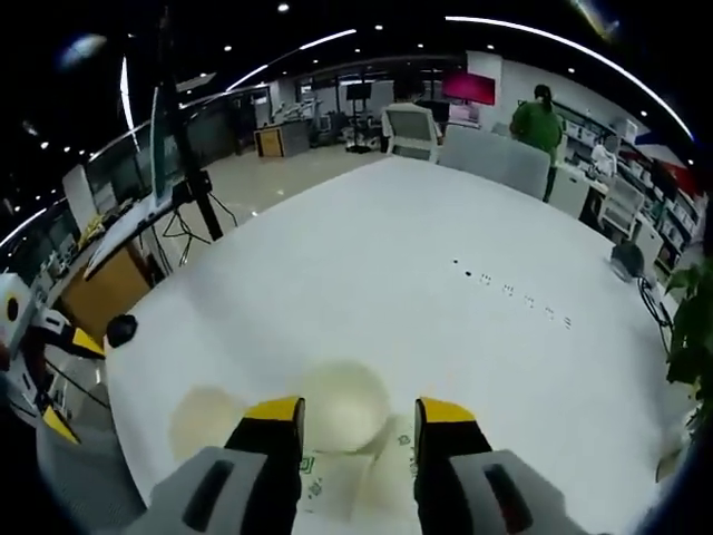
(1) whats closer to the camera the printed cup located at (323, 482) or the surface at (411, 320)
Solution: the printed cup located at (323, 482)
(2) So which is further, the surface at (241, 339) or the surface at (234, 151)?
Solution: the surface at (234, 151)
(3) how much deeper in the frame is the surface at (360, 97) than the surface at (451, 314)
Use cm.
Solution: 252.3 centimetres
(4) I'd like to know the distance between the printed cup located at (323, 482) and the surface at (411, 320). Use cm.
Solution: 22.1 centimetres
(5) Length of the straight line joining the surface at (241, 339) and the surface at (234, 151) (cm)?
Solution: 622.3 centimetres
